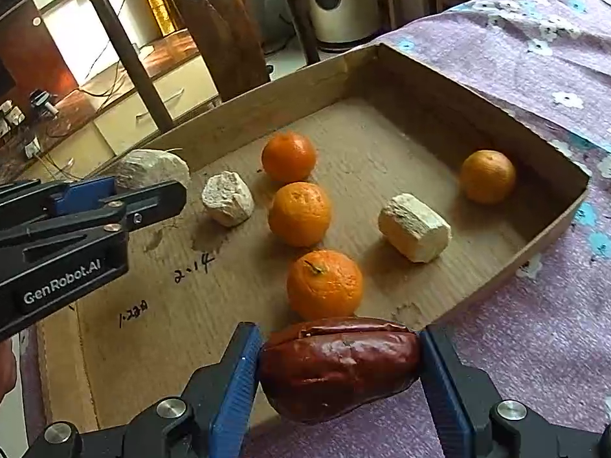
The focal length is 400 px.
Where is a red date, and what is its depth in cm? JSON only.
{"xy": [339, 368], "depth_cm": 10.0}
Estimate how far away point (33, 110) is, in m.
1.463
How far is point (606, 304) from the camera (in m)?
0.176
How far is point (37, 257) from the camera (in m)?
0.110
